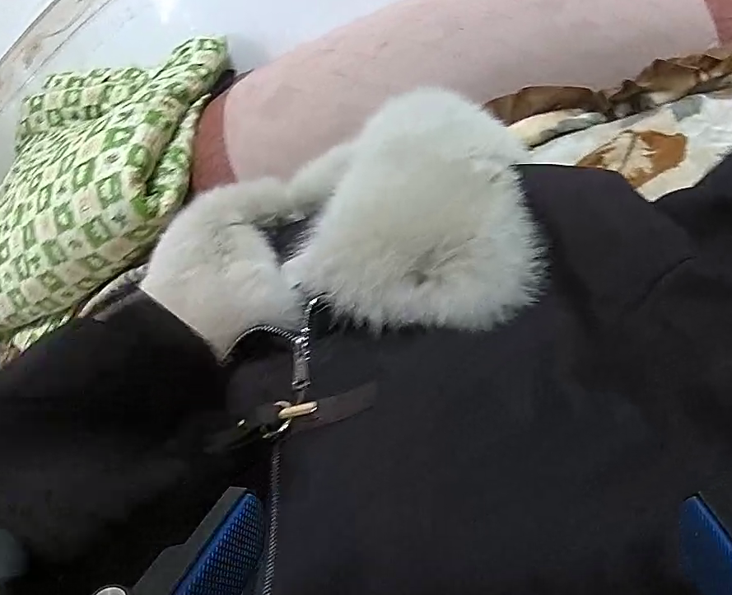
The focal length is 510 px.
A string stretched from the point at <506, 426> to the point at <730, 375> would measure 9.5 cm.
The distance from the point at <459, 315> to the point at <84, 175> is 54.5 cm.
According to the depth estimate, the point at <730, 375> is 14.6 cm from the camera.
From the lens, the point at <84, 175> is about 57.2 cm away.
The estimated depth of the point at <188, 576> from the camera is 7.9 cm.
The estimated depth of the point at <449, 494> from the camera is 18.6 cm.
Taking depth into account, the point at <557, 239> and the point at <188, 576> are 23.4 cm apart.
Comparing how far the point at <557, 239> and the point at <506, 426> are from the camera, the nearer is the point at <506, 426>.
